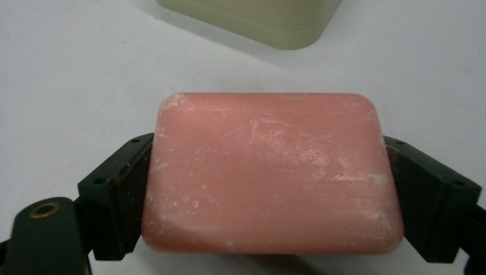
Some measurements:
- How big is the pink soap bar @ (271, 182) along its longest side, in meters? Just the number.
= 0.071
- How wide do my fingers need to spread to hold the pink soap bar @ (271, 182), in meters? Just the number.
= 0.048
- For this image, determine the depth of the pink soap bar @ (271, 182). [meters] Just the number.
= 0.070
